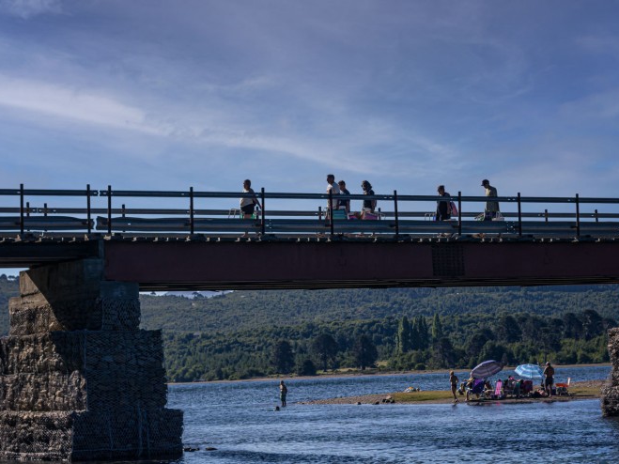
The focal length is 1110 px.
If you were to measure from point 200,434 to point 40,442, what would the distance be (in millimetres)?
20445

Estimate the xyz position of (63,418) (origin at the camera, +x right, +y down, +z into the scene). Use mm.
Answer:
(-7255, 5497, 32872)

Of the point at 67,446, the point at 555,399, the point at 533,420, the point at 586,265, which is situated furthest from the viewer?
the point at 555,399

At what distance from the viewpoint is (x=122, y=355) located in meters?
33.8

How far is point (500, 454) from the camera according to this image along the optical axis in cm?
3588

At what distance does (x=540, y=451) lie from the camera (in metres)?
36.2

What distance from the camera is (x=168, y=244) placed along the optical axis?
3577cm

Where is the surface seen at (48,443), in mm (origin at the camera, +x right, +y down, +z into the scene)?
(-7823, 6345, 33405)

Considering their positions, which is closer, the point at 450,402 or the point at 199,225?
the point at 199,225

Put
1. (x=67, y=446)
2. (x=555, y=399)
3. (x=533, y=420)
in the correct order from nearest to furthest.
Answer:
(x=67, y=446) < (x=533, y=420) < (x=555, y=399)

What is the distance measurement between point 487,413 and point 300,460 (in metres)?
22.3

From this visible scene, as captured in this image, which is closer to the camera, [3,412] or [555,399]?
[3,412]

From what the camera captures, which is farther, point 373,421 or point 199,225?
point 373,421

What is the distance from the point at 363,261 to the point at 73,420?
37.1ft

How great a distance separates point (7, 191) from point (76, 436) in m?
7.94

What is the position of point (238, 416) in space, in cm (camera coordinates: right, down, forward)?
(-469, 1214, 7327)

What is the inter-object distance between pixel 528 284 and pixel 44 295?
62.9 ft

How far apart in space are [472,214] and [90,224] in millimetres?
14079

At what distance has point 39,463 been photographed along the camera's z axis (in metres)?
33.2

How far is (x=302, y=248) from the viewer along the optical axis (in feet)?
123

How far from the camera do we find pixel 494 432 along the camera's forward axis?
145 feet

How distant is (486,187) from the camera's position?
41.2 meters

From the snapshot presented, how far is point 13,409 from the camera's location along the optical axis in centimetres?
3613
